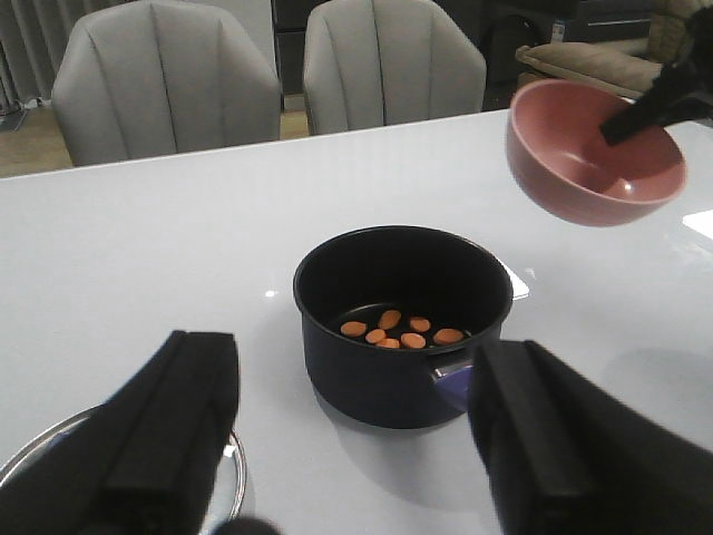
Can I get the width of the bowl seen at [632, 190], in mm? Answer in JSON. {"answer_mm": 122}
